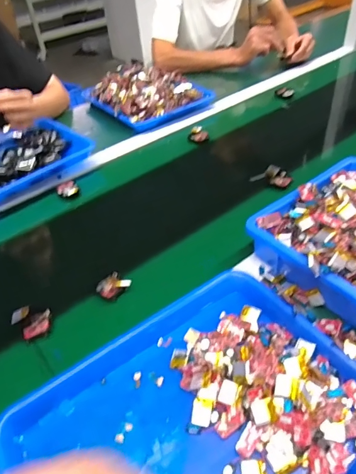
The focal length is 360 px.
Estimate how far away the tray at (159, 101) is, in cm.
93.9
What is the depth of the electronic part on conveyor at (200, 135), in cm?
81.0
